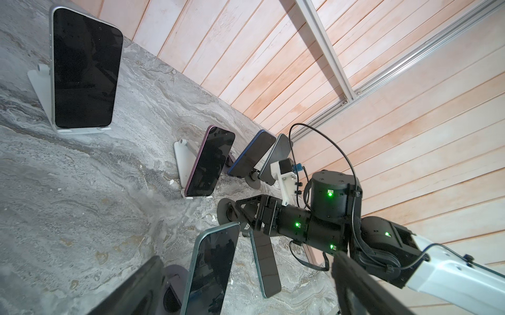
The translation of the white stand seen at [39, 75] that puts it where the teal-edged phone seen at [211, 264] is, in camera coordinates, is 27.7 centimetres to the right, 24.3 centimetres down and 5.6 centimetres back.
To avoid the round grey phone stand seen at [176, 272], the gripper should sidestep right.
The answer for where the white stand seen at [39, 75] is vertically in the image relative to the round grey phone stand seen at [176, 272] is up.
